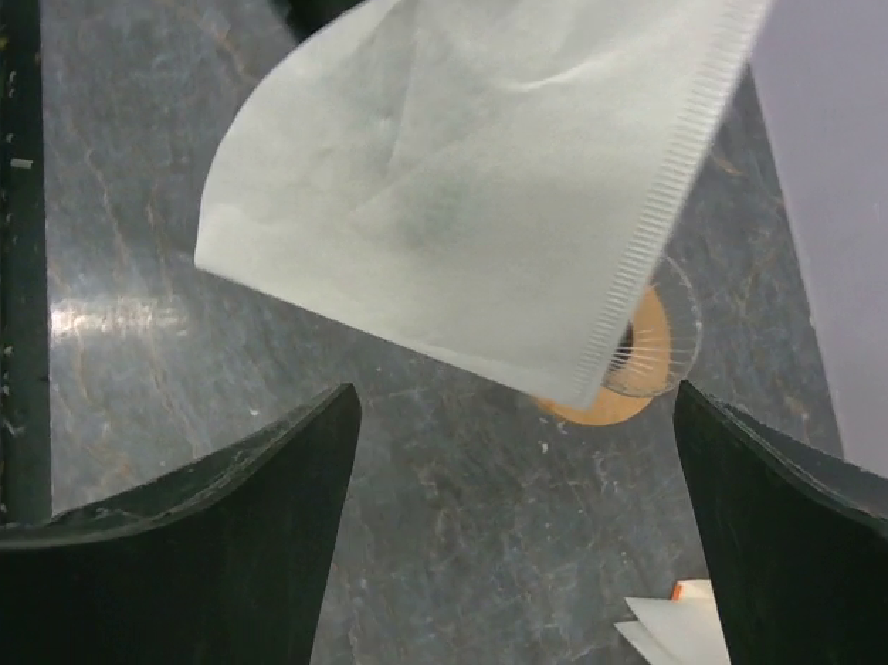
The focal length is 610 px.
Query: How far is the paper near <461, 153> laterally from where the fingertips are, in cm?
Result: left by 1.1
Query: In gripper-forward terms, how far away is the paper near <461, 153> from the tips, in cm?
Result: 3.4
